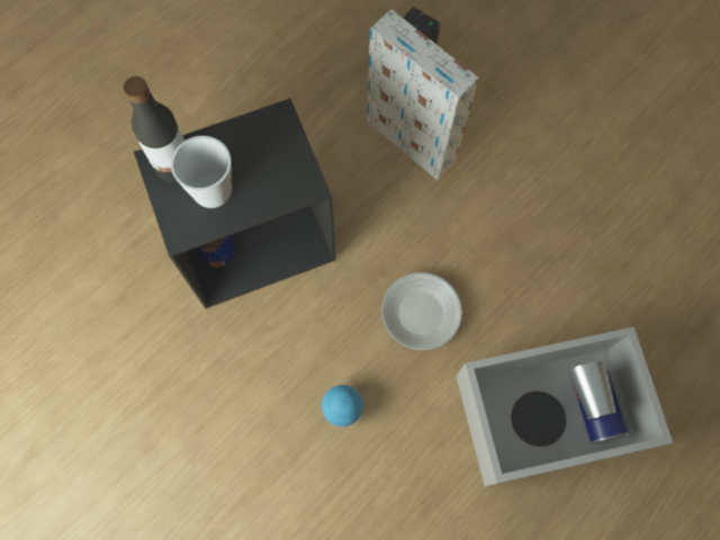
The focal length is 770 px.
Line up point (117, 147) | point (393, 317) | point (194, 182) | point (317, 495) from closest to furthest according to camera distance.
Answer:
point (194, 182)
point (317, 495)
point (393, 317)
point (117, 147)

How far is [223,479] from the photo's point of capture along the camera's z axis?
136.1cm

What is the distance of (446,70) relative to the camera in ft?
4.13

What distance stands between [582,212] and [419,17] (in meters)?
0.51

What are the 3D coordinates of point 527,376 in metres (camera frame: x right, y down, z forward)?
(0.306, 0.195, 1.420)

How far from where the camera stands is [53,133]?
1.57 m

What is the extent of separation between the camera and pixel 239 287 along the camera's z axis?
1.47 meters

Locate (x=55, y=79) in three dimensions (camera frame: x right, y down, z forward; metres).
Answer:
(-0.631, -0.395, 1.605)

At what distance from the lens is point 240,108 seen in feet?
5.21

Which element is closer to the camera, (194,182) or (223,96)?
(194,182)

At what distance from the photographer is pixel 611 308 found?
146.4 centimetres

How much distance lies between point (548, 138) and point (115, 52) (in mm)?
918

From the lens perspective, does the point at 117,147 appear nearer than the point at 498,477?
No

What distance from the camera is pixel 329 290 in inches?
57.86

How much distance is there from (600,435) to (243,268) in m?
0.71

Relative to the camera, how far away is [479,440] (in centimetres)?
131.8

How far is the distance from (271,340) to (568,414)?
558 millimetres
